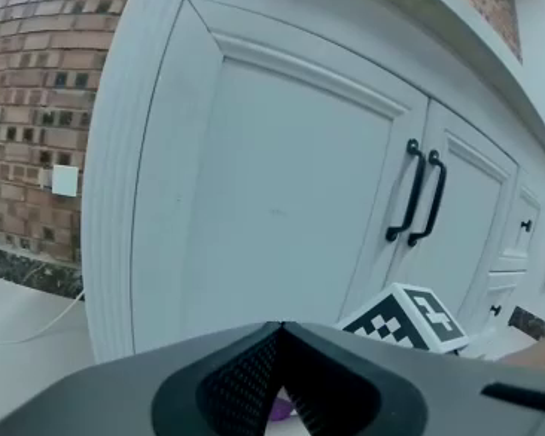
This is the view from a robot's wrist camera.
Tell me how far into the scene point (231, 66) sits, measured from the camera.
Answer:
173mm
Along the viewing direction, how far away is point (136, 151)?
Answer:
169mm
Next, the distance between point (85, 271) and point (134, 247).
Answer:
61mm
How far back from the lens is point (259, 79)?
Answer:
182mm
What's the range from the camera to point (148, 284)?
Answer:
198mm
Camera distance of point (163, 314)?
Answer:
209mm
